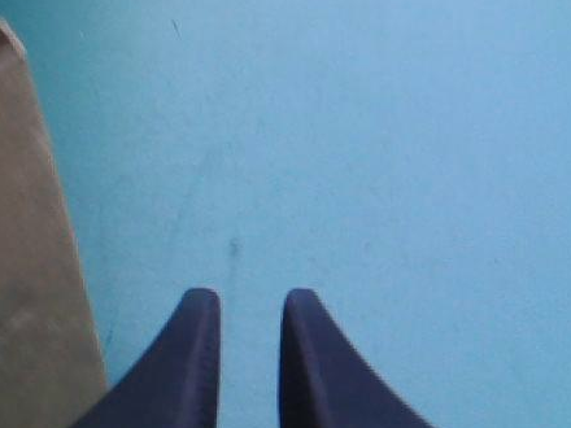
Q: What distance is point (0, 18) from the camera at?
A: 36.8 cm
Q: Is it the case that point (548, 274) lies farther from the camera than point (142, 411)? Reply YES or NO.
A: YES
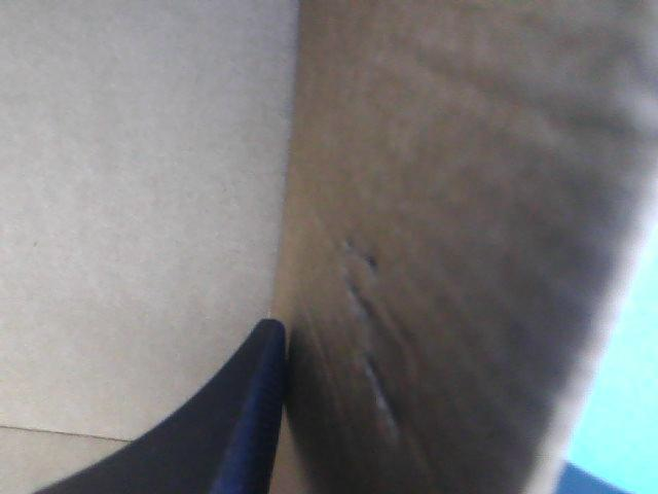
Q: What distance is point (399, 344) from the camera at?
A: 7.7 cm
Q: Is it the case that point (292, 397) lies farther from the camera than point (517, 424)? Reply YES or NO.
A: YES
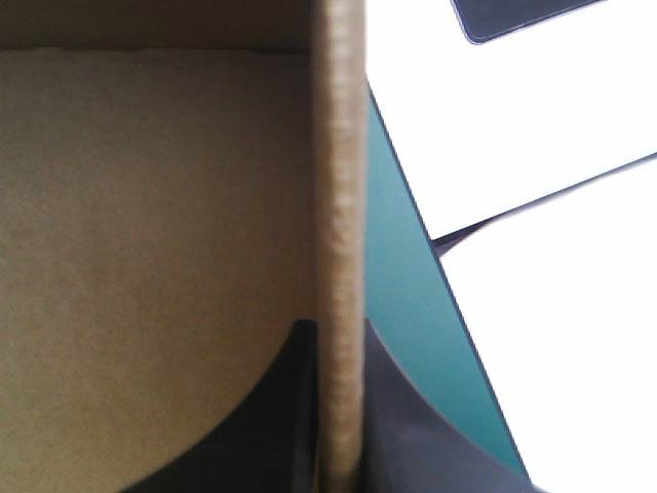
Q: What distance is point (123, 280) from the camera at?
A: 17.4 cm
